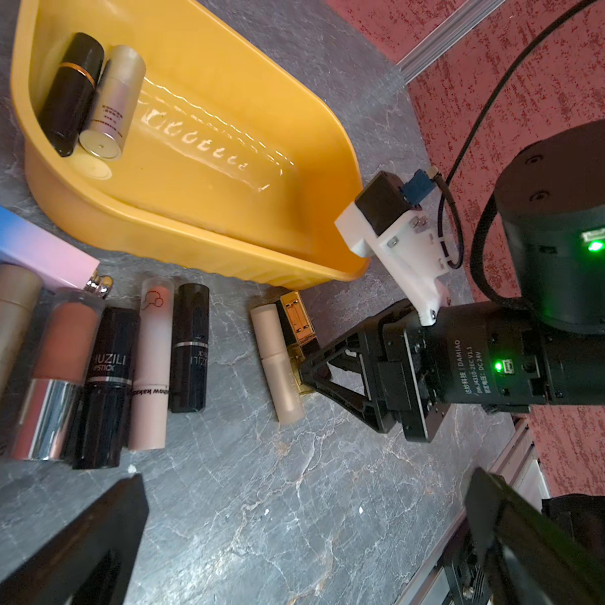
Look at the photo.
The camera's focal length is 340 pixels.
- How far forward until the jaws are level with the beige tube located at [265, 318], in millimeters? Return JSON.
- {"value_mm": 167}
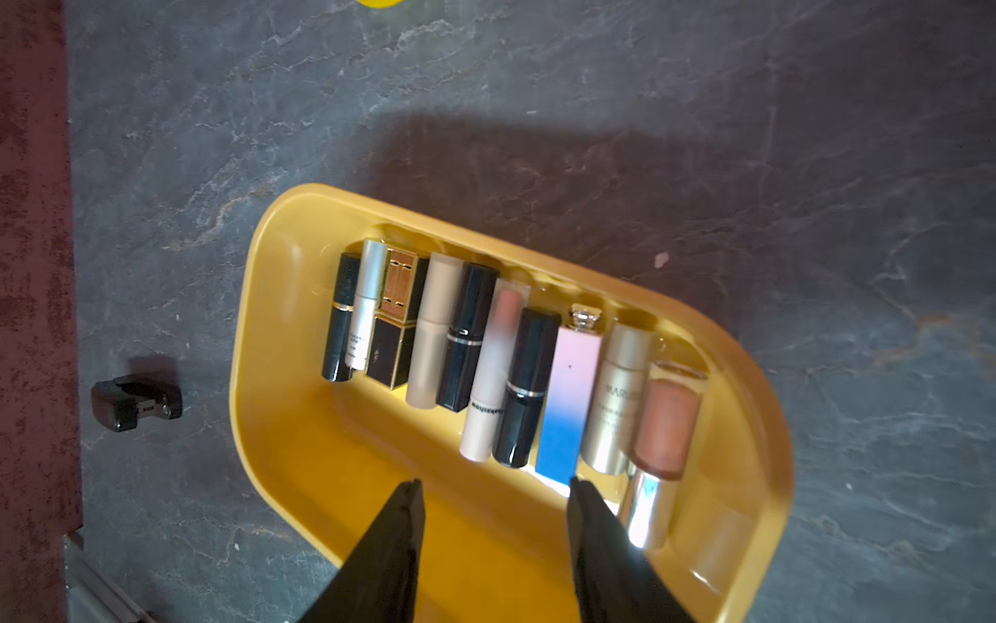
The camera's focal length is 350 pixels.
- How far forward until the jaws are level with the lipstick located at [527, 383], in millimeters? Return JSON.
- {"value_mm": 77}
